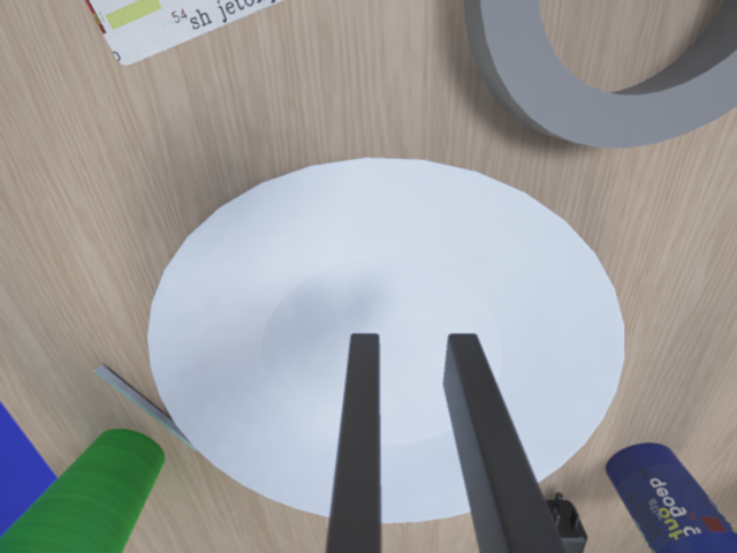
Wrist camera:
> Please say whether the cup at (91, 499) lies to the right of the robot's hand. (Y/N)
N
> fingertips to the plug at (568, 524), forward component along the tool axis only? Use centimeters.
5.8cm
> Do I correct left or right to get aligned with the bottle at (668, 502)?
right
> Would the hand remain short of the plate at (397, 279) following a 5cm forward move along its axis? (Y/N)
Y
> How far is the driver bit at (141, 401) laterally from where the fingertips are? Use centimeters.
15.7cm to the left
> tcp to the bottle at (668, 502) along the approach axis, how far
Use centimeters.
3.8cm
